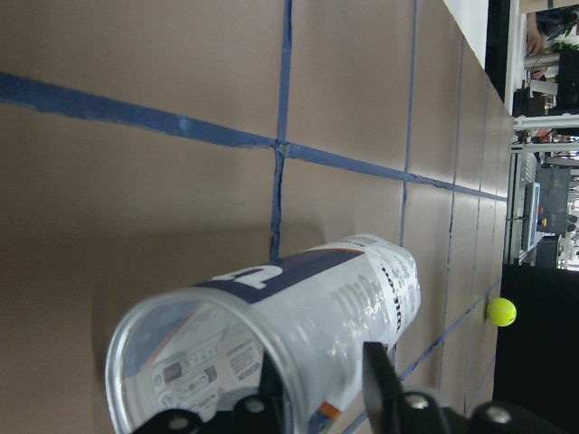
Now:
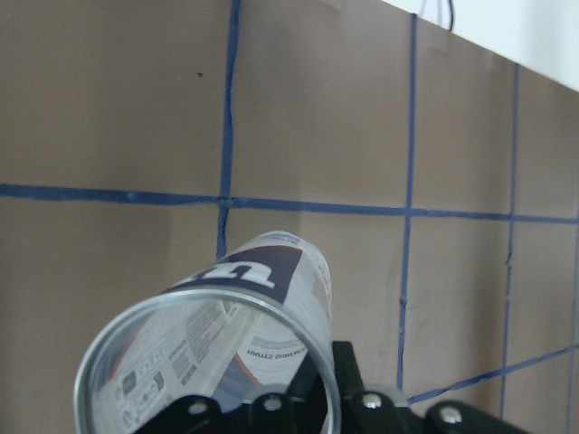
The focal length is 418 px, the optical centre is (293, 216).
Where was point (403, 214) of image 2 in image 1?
[402, 178]
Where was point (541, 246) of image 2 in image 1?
[464, 216]
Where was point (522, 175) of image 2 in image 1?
[460, 147]
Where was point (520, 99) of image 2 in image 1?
[463, 71]
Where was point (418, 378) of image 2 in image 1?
[404, 355]
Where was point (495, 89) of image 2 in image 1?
[452, 57]
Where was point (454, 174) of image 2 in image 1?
[430, 139]
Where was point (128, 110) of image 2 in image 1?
out of view
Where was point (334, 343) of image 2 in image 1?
on the gripper
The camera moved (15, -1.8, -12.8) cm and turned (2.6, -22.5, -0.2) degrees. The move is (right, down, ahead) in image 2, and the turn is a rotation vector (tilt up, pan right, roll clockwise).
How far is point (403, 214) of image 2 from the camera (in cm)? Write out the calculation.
In image 1: (402, 178)
Lens distortion: small
Corrected for the turn = (402, 178) rotated by (-2.6, 22.5, 0.2) degrees = (609, 192)
Shift in x = 609 - 403 = 206 px
Pixels from centre = 609 - 293 = 316 px
Depth = (focal length * move right - pixels from centre * move ahead) / shift = (418 * 15 - 316 * (-12.8)) / 206 = (6270 - (-4044.8)) / 206 = 10314.8 / 206 = 50.1 cm
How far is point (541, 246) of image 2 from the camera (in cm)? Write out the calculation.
In image 1: (464, 216)
Lens distortion: small
Corrected for the turn = (464, 216) rotated by (-2.6, 22.5, 0.2) degrees = (708, 239)
Shift in x = 708 - 541 = 167 px
Pixels from centre = 708 - 293 = 415 px
Depth = (focal length * move right - pixels from centre * move ahead) / shift = (418 * 15 - 415 * (-12.8)) / 167 = (6270 - (-5312)) / 167 = 11582 / 167 = 69.4 cm
